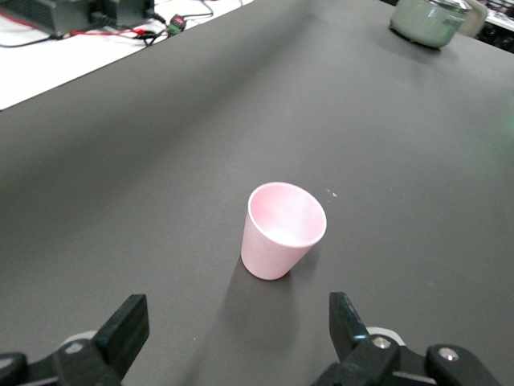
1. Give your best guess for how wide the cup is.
roughly 0.071 m
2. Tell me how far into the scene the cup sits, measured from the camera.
roughly 0.328 m
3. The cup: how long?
roughly 0.099 m
